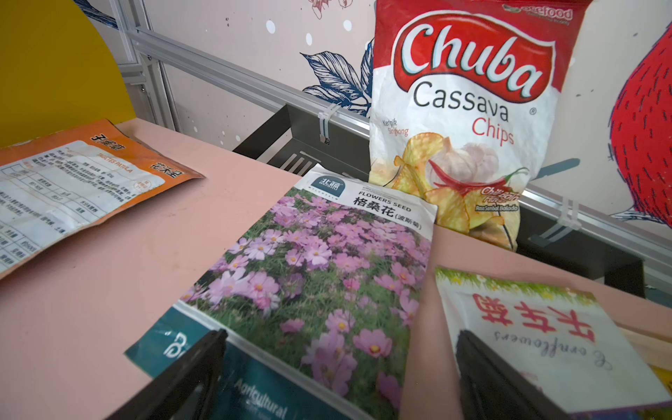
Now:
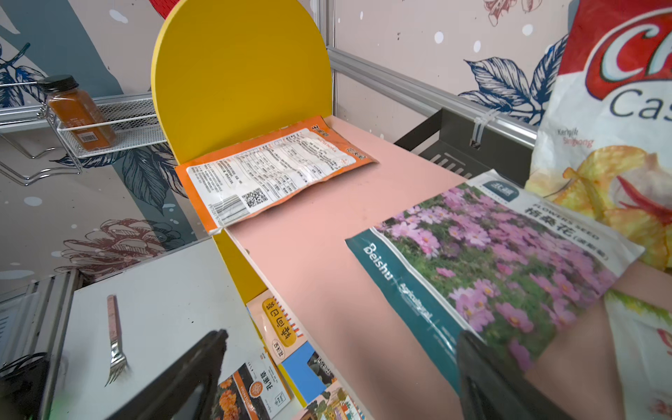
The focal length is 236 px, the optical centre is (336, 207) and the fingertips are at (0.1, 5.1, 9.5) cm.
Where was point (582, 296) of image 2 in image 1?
[416, 276]
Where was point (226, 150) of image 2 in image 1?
out of view
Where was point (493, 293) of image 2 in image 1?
[348, 325]
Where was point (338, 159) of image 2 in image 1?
[134, 183]
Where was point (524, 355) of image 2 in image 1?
[393, 386]
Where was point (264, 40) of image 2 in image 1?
out of view
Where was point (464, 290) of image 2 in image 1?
[318, 341]
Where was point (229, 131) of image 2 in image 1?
out of view
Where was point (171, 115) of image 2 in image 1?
out of view
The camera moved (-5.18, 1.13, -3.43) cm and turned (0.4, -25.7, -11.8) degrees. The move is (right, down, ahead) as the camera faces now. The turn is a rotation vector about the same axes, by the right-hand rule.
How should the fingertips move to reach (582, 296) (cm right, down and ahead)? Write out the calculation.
In image 1: (416, 276)
Lens distortion: small
With the camera's turn undone = (416, 276) rotated by (-0.4, 25.7, 11.8) degrees = (542, 332)
Disparity in x = 542 - 582 = -40 px
Pixels from centre = 542 - 336 = 206 px
Depth = (focal length * move right - pixels from centre * move ahead) / disparity = (236 * (-5.18) - 206 * (-3.43)) / (-40) = (-1222.48 - (-706.58)) / (-40) = -515.9 / (-40) = 12.9 cm
Right of the camera ≈ 13.5 cm
Down from the camera ≈ 4.5 cm
From the fingertips = (right, down, depth) - fingertips = (13.5, 4.5, 12.9) - (0.1, 5.1, 9.5) = (13.4, -0.6, 3.4) cm
Between the fingers? no
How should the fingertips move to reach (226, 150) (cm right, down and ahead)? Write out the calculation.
In image 1: out of view, so can't triangulate
Depth by eye ≈ 24.4 cm
Right of the camera ≈ -11.4 cm
Down from the camera ≈ -5.5 cm
From the fingertips = (right, down, depth) - fingertips = (-11.4, -5.5, 24.4) - (0.1, 5.1, 9.5) = (-11.5, -10.6, 14.9) cm
Between the fingers? no
